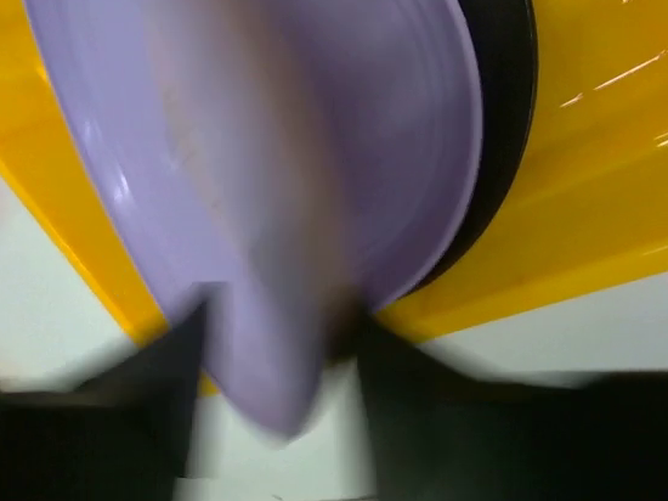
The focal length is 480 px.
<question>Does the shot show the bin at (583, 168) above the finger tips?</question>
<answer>yes</answer>
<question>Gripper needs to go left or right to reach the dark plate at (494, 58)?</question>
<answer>right</answer>
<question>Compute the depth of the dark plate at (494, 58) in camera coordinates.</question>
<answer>approx. 156 millimetres</answer>
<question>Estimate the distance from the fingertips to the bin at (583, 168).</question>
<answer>approx. 141 millimetres</answer>
